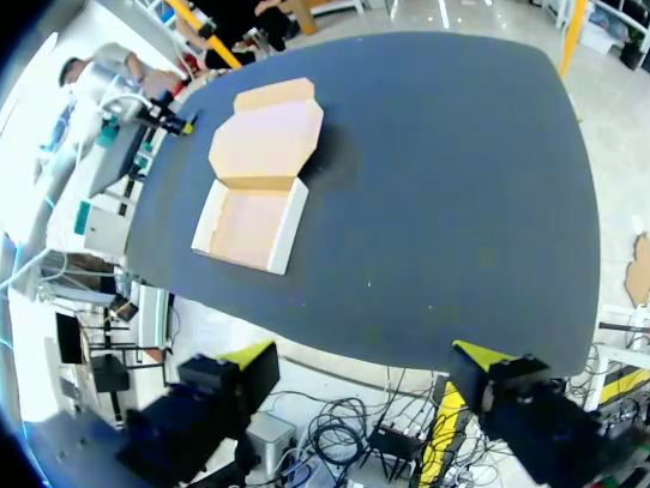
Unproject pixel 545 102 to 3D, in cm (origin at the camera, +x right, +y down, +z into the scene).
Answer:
(38.2, -26.6, 26.5)

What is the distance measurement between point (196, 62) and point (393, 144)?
3567mm

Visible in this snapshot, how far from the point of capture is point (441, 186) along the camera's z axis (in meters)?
0.32

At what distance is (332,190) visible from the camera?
0.38 m

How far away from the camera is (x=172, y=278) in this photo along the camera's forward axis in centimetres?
51.3

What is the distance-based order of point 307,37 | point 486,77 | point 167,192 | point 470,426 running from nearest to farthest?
point 486,77 < point 167,192 < point 470,426 < point 307,37

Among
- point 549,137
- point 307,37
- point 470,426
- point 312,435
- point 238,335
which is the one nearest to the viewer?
point 549,137

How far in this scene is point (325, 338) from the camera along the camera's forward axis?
0.33 metres

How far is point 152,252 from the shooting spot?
580mm

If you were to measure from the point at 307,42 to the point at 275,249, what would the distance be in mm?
2358

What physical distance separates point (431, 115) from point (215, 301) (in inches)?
19.77

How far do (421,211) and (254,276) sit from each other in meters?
0.28

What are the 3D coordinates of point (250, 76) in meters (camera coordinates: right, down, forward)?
(-0.243, -0.497, 0.608)

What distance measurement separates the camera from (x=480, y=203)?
11.36 inches

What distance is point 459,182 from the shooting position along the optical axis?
0.31m

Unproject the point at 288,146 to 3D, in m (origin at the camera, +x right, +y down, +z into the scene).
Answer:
(-0.061, -0.151, 0.372)

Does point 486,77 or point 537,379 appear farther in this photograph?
point 486,77

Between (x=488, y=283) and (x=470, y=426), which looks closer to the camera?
(x=488, y=283)

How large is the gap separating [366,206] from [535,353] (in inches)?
12.42

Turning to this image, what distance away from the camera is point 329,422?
89.4 cm

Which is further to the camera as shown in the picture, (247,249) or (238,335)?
(238,335)

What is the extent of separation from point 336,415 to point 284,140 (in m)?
1.04

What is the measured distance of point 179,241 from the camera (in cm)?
52.7
